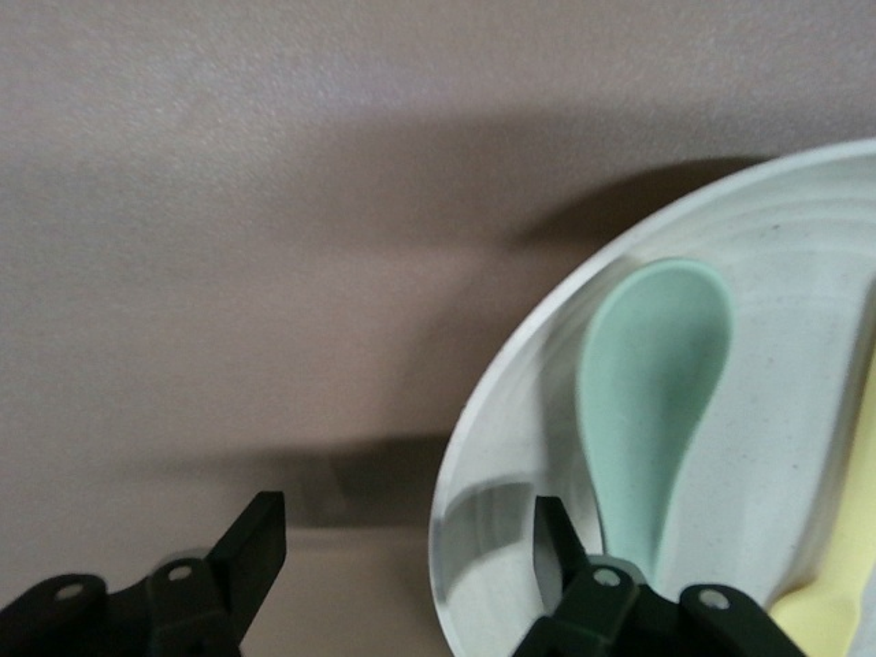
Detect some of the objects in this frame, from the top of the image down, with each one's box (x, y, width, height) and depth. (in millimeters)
- white plate: [430, 140, 446, 517]; 134 mm
- green spoon: [576, 259, 156, 323]; 138 mm
- yellow utensil: [769, 350, 107, 307]; 169 mm

